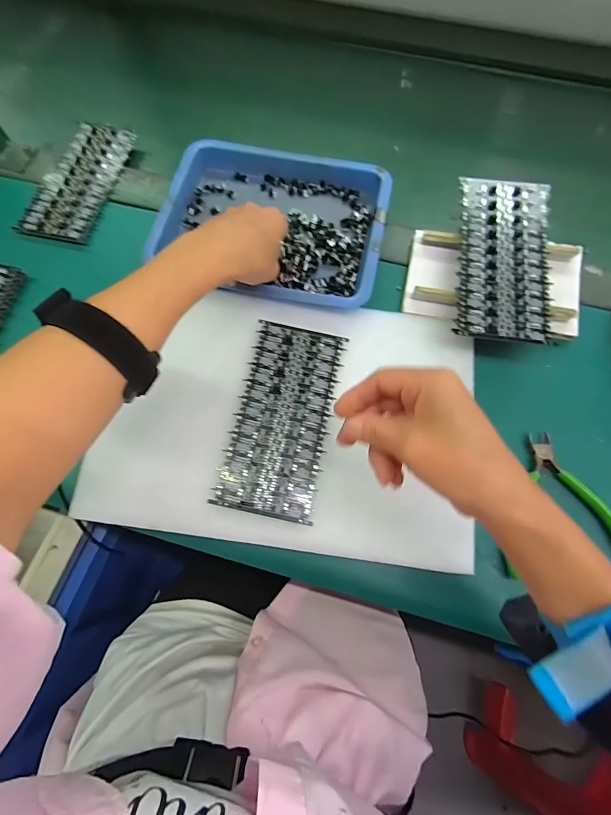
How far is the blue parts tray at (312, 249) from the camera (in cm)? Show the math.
Opposite edges: (160, 210), (381, 244)
Actual span ≈ 22.5 cm
Apparent span = √((381 − 160)² + (244 − 210)²) = 224 px
Focal length ≈ 380 px
Distance = focal length × actual span ÷ apparent span = 380 × 22.5 ÷ 224 = 38.2 cm
